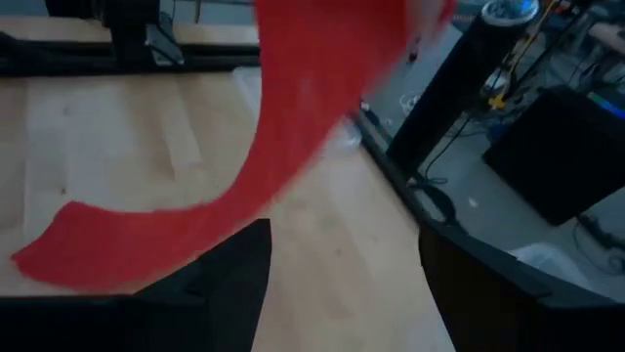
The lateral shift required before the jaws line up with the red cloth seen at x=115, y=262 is twenty-four centimetres to the left.
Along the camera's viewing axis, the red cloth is thirty-six centimetres out.
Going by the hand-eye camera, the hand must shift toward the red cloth down.
